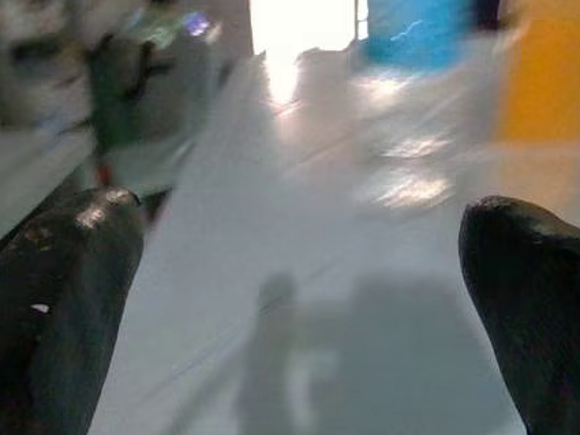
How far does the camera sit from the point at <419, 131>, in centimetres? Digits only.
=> 34.2
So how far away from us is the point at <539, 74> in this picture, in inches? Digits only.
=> 13.1
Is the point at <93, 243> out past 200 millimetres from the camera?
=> Nope
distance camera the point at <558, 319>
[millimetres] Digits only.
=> 74
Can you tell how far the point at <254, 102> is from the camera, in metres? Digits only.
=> 0.597
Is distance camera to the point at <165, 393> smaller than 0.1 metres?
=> Nope
